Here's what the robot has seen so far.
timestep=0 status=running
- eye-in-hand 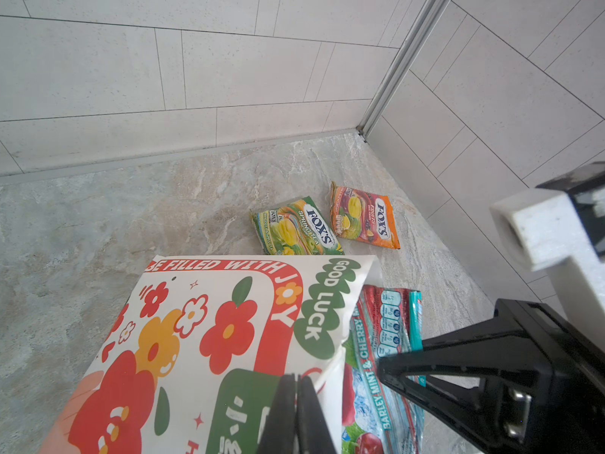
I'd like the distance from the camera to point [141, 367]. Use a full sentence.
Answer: Point [141, 367] has a depth from the camera of 15.0 centimeters.
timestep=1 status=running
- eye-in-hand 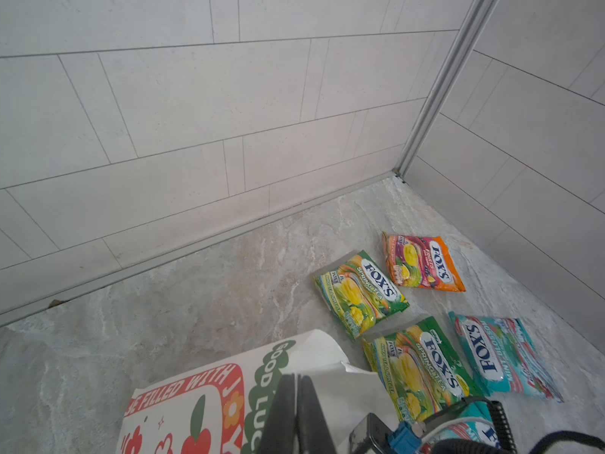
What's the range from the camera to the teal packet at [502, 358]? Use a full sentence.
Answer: The teal packet at [502, 358] has a depth from the camera of 43.5 centimeters.
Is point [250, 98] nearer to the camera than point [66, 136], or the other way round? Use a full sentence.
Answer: Comparing point [66, 136] and point [250, 98], the smaller distance from the camera belongs to point [66, 136].
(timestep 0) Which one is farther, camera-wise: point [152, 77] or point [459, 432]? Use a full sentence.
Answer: In terms of distance to the camera, between point [152, 77] and point [459, 432] the larger belongs to point [152, 77].
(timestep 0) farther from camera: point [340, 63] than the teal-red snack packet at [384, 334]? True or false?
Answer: true
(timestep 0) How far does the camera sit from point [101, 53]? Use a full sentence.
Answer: Point [101, 53] appears at a camera distance of 35.9 centimeters.
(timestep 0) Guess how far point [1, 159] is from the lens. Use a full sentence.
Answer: The camera is separated from point [1, 159] by 38.0 centimeters.
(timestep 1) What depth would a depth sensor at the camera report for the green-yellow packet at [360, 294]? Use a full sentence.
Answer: Relative to the camera, the green-yellow packet at [360, 294] sits at a depth of 46.9 centimeters.
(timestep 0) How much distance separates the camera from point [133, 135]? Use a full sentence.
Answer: Looking through the camera, point [133, 135] is about 46.4 centimeters away.
